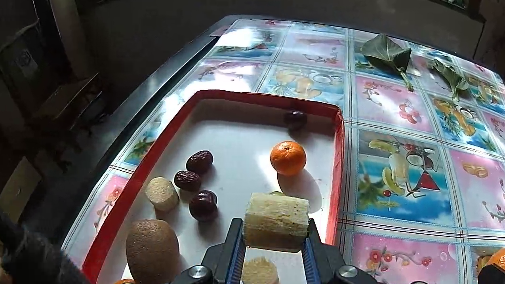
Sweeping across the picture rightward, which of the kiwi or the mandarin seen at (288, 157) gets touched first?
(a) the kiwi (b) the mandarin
(a)
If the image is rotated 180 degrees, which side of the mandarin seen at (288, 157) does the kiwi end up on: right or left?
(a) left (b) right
(b)
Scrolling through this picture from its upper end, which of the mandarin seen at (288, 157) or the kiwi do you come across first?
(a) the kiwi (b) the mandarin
(b)
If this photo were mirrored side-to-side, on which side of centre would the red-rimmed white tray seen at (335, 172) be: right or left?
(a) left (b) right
(a)
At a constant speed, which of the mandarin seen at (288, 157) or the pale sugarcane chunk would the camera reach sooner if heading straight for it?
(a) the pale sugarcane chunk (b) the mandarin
(a)
